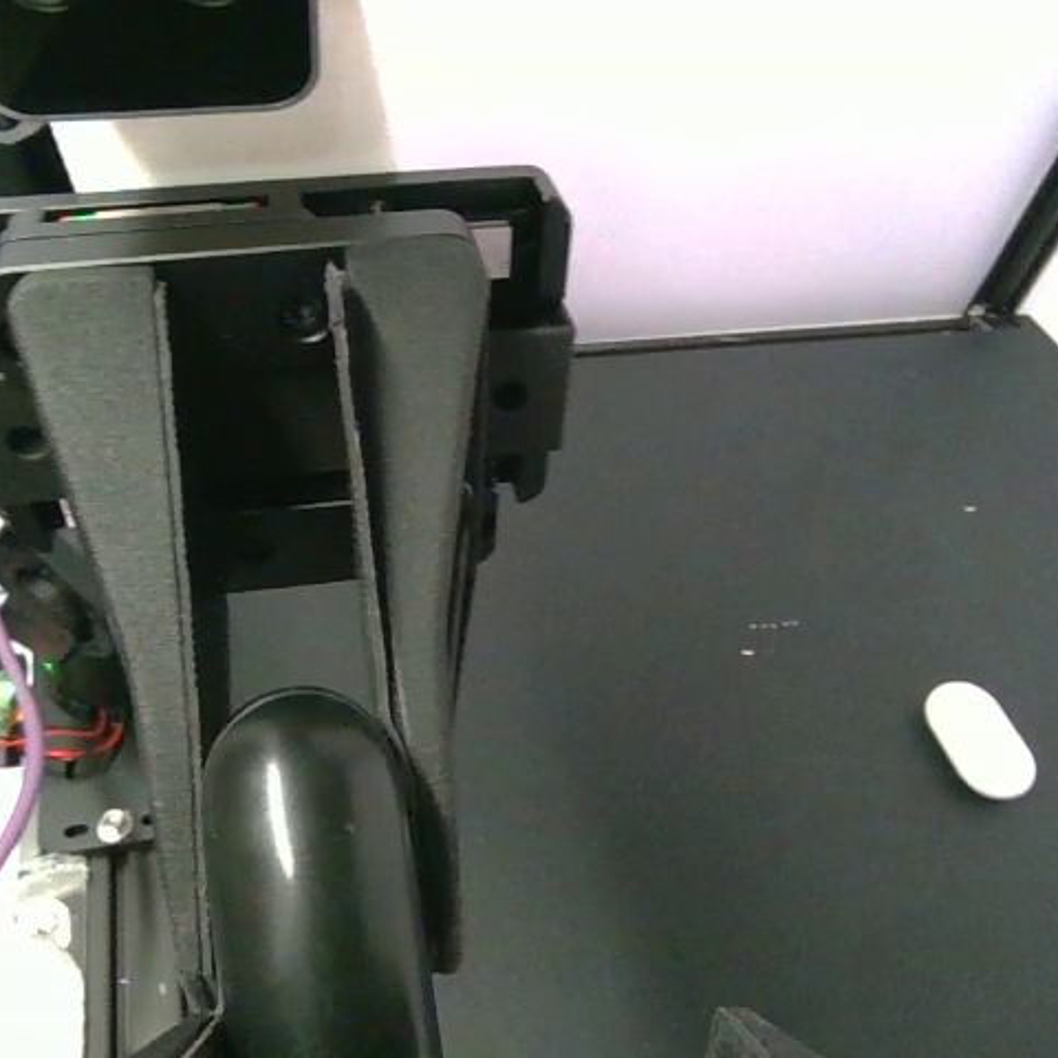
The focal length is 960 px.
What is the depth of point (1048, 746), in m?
0.533
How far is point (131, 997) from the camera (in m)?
0.404
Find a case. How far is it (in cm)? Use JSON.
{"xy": [311, 860], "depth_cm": 10.3}
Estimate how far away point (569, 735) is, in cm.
51.1
